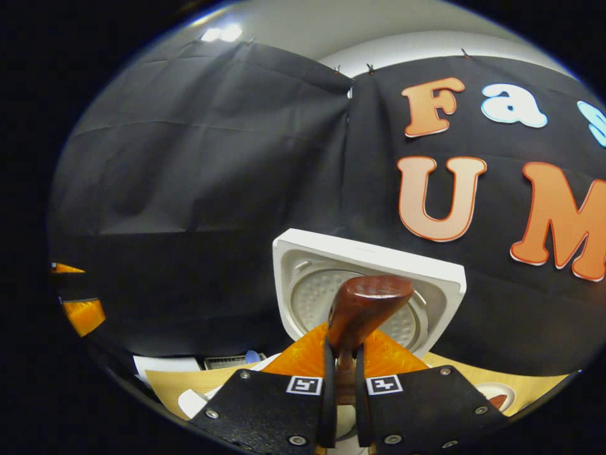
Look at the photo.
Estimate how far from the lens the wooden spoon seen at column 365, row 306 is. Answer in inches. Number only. 2.8
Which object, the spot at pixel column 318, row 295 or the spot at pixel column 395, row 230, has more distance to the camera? spot at pixel column 395, row 230
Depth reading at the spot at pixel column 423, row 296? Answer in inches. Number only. 6.1
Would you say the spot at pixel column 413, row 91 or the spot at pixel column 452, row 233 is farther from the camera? spot at pixel column 413, row 91
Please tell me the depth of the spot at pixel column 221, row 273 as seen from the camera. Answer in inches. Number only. 25.8
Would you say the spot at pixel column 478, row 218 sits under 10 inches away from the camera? no
